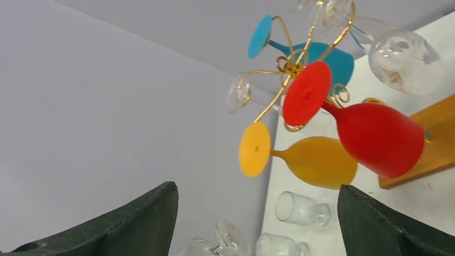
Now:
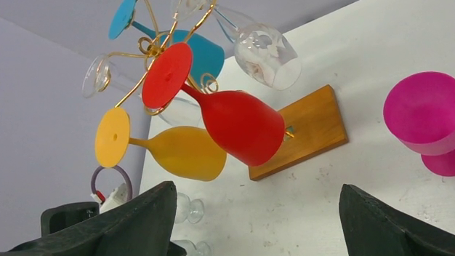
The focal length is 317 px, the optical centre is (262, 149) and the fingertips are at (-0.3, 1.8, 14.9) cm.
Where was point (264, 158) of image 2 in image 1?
[401, 171]
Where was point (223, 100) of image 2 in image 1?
[359, 114]
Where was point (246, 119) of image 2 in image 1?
[383, 132]
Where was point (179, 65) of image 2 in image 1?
[318, 84]
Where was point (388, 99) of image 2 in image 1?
out of view
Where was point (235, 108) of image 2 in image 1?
[372, 121]
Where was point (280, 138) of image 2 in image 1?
[420, 149]
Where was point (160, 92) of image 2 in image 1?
[299, 110]
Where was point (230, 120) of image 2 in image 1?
[366, 133]
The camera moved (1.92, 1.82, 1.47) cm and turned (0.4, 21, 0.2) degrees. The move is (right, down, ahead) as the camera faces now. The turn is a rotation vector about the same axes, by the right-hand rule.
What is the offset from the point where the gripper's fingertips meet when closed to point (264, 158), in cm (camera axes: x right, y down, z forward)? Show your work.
Match in image 1: (401, 171)
Lens distortion: small, but there's too little parallax to triangulate reliably
Depth ≈ 41.2 cm
Right of the camera = (x − centre x) × depth ÷ focal length = (264 − 262) × 41.2 ÷ 317 = 0.3 cm
Down from the camera = (y − centre y) × depth ÷ focal length = (158 − 149) × 41.2 ÷ 317 = 1.2 cm
Offset = (right, down, depth) − fingertips = (0.3, 1.2, 41.2) − (-0.3, 1.8, 14.9) = (0.6, -0.6, 26.3) cm
If I closed now, would that point be between the fingertips? no
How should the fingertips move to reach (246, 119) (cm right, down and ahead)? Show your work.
Match in image 1: (383, 132)
Lens distortion: small
Corrected for the turn = (383, 132) rotated by (-0.4, -21, -0.2) degrees = (261, 135)
Shift in y = 135 − 119 = 16 px
Pixels from centre = 135 − 149 = -14 px
Depth = (focal length × move down − pixels from centre × move ahead) ÷ shift = (317 × 1.82 − (-14) × 1.47) ÷ 16 = (576.94 − (-20.58)) ÷ 16 = 597.52 ÷ 16 = 37.3 cm
Right of the camera = (x − centre x) × depth ÷ focal length = (246 − 262) × 37.3 ÷ 317 = -1.9 cm
Down from the camera = (y − centre y) × depth ÷ focal length = (119 − 149) × 37.3 ÷ 317 = -3.5 cm
Offset = (right, down, depth) − fingertips = (-1.9, -3.5, 37.3) − (-0.3, 1.8, 14.9) = (-1.6, -5.3, 22.4) cm
If I closed now, would that point be between the fingertips? no
